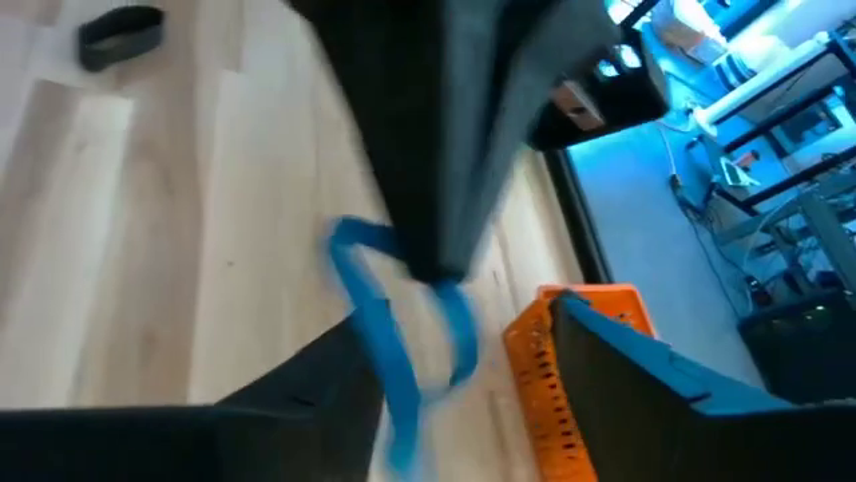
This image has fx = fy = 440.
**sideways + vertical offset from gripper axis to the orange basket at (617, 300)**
right by 13.2 centimetres; down by 10.8 centimetres

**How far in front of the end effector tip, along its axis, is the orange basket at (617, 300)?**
20.8 centimetres

